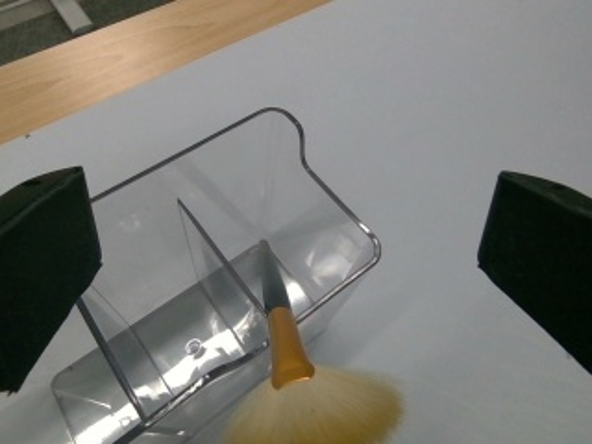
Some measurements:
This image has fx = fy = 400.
Find the depth of the makeup brush at x=287, y=348. Answer: Approximately 9.0 cm
depth from camera for the spot at x=407, y=228 Answer: Approximately 23.9 cm
I'd like the distance from the camera to the spot at x=409, y=224. Answer: Approximately 24.1 cm
How far off is the spot at x=119, y=271 from whoever took this picture? Answer: Approximately 15.1 cm
What distance is the spot at x=591, y=102 from the camera at? Answer: Approximately 30.7 cm
So how far away from us is the spot at x=17, y=87 in this picture? Answer: Approximately 28.9 cm
How far off is the spot at x=285, y=222 from whoever took this picture? Answer: Approximately 18.0 cm
Range to the spot at x=361, y=363? Answer: Approximately 19.8 cm
